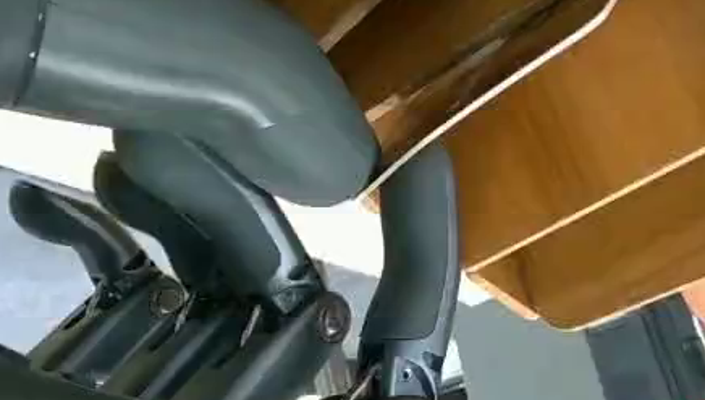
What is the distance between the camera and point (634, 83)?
0.527 feet

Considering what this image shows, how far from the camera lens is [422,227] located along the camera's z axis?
137 millimetres

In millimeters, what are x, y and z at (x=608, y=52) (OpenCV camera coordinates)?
(60, -34, 166)

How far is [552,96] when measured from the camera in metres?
0.173

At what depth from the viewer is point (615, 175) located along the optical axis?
0.523 ft

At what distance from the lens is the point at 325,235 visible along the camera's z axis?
0.428m

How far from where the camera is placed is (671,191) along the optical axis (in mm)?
180

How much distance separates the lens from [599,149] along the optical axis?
163 millimetres

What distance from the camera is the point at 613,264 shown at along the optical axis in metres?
0.186

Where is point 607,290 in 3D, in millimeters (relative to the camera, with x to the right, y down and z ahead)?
(69, 24, 185)

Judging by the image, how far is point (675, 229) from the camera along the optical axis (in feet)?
0.581
